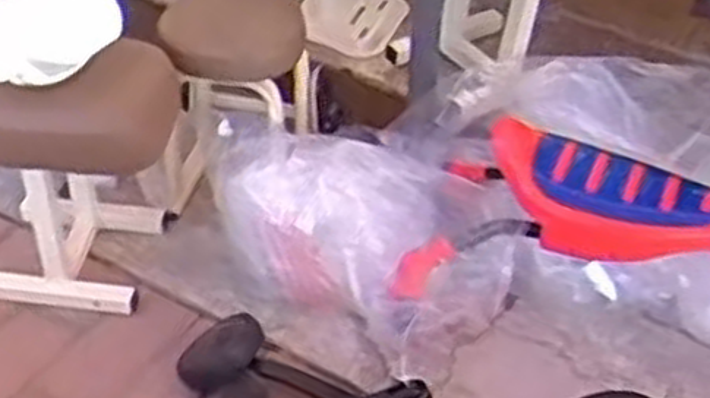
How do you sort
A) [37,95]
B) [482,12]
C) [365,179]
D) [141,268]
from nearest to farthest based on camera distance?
[37,95], [365,179], [141,268], [482,12]

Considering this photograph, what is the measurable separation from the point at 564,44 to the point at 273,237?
0.639 meters

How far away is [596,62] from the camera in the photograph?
4.716 feet

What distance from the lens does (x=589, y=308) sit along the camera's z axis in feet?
4.448

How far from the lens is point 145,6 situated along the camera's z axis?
1.710m

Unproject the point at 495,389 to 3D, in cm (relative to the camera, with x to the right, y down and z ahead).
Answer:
(16.4, 22.4, 129.2)

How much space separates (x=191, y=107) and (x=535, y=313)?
56.2 centimetres

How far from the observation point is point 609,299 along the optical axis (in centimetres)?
133.0

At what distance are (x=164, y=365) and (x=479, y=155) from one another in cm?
47.5

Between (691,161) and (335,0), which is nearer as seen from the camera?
(691,161)

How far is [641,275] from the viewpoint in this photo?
1.299m

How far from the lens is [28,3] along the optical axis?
1.159 meters

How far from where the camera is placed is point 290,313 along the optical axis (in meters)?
1.358

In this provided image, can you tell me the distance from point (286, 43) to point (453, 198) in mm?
289

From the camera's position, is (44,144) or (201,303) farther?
(201,303)

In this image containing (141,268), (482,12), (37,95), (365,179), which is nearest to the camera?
(37,95)

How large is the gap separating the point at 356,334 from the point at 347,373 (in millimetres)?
60

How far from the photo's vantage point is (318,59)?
1586 mm

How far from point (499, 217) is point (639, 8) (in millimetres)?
586

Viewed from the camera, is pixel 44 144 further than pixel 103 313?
No

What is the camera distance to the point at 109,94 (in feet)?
3.871

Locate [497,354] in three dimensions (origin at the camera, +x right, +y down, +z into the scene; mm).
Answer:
(171, 189, 1333)

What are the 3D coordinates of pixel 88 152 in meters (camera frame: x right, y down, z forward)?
(-0.292, -0.051, 1.180)
